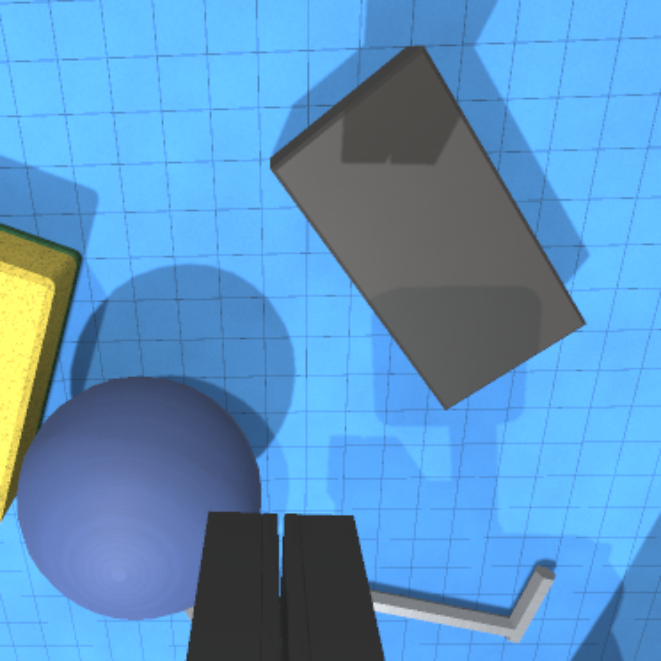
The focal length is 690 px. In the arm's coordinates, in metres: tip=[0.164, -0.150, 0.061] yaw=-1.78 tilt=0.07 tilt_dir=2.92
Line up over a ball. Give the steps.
Ball: at (132, 493)
Spot straight below the gripper: (274, 312)
Offset right in the image ≈ -0.036 m
Offset up in the image ≈ -0.026 m
Image right, in the arm's axes = (cos(yaw), sin(yaw)) = (cos(-1.78), sin(-1.78)) = (-0.208, -0.978)
Image up, in the arm's axes = (-sin(yaw), cos(yaw)) = (0.978, -0.208)
Move = offset right · image right + offset up · image up = -0.036 · (-0.208, -0.978) + (-0.026) · (0.978, -0.208) = (-0.018, 0.041) m
Goal = tip + move = (0.164, -0.150) + (-0.018, 0.041) = (0.146, -0.109) m
Length of the move = √((-0.018)² + 0.041²) = 0.045 m
Lined up before moving (within 0.02 m)? 0.045 ≥ 0.02, so no
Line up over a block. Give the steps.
Block: at (427, 228)
Spot straight below the gripper: (274, 312)
Offset right in the image ≈ 0.040 m
Offset up in the image ≈ 0.033 m
Image right, in the arm's axes = (cos(yaw), sin(yaw)) = (cos(-1.78), sin(-1.78)) = (-0.208, -0.978)
Image up, in the arm's axes = (-sin(yaw), cos(yaw)) = (0.978, -0.208)
Move = offset right · image right + offset up · image up = 0.040 · (-0.208, -0.978) + 0.033 · (0.978, -0.208) = (0.024, -0.046) m
Goal = tip + move = (0.164, -0.150) + (0.024, -0.046) = (0.188, -0.196) m
Length of the move = √(0.024² + (-0.046)²) = 0.052 m
Lined up before moving (within 0.02 m)? 0.052 ≥ 0.02, so no
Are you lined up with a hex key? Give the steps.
Hex key: at (468, 615)
Spot straight below the gripper: (274, 312)
Offset right in the image ≈ 0.081 m
Offset up in the image ≈ -0.122 m
Image right, in the arm's axes = (cos(yaw), sin(yaw)) = (cos(-1.78), sin(-1.78)) = (-0.208, -0.978)
Image up, in the arm's axes = (-sin(yaw), cos(yaw)) = (0.978, -0.208)
Move = offset right · image right + offset up · image up = 0.081 · (-0.208, -0.978) + (-0.122) · (0.978, -0.208) = (-0.136, -0.054) m
Goal = tip + move = (0.164, -0.150) + (-0.136, -0.054) = (0.028, -0.204) m
Length of the move = √((-0.136)² + (-0.054)²) = 0.146 m
Lined up (within 0.02 m)? 0.146 ≥ 0.02, so no
